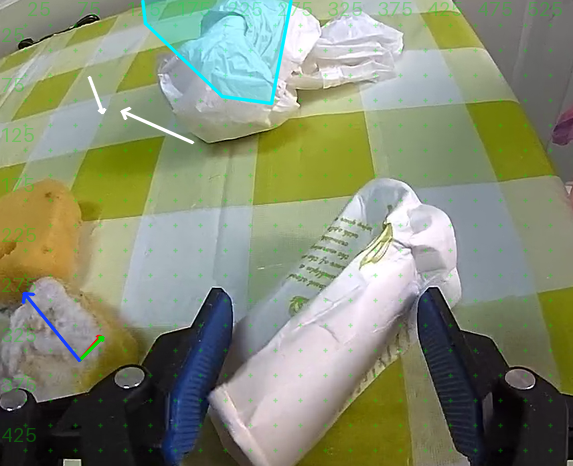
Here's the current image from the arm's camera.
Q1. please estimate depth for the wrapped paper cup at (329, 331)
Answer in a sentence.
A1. Relative to the camera, the wrapped paper cup at (329, 331) sits at a depth of 3.8 inches.

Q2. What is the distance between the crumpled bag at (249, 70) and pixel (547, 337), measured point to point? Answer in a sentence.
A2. Pixel (547, 337) lies at a distance from the crumpled bag at (249, 70) of about 6.3 inches.

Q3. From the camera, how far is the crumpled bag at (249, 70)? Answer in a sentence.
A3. Relative to the camera, the crumpled bag at (249, 70) sits at a depth of 6.5 inches.

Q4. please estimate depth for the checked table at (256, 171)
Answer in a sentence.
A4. The checked table at (256, 171) is at a depth of 7.8 inches.

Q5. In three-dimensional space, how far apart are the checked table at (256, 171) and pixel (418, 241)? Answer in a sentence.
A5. The straight-line distance between the checked table at (256, 171) and pixel (418, 241) is 4.3 inches.

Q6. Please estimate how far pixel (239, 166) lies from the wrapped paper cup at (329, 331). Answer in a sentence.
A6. The segment joining pixel (239, 166) and the wrapped paper cup at (329, 331) has a length of 4.9 inches.

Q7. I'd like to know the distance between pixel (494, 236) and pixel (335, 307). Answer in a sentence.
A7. As the crow flies, pixel (494, 236) to pixel (335, 307) is 3.8 inches.

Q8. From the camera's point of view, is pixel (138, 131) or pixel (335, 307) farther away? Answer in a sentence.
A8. Between pixel (335, 307) and pixel (138, 131), the greater distance from the camera belongs to pixel (138, 131).

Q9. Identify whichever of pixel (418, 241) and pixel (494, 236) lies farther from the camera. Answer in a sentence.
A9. Checking pixel (418, 241) against pixel (494, 236), the farther from the camera turns out to be pixel (494, 236).

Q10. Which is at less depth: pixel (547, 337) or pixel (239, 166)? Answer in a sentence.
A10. In the comparison between pixel (547, 337) and pixel (239, 166), the closer to the camera is pixel (547, 337).

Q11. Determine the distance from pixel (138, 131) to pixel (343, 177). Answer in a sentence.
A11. The real-world distance between pixel (138, 131) and pixel (343, 177) is approximately 5.2 inches.

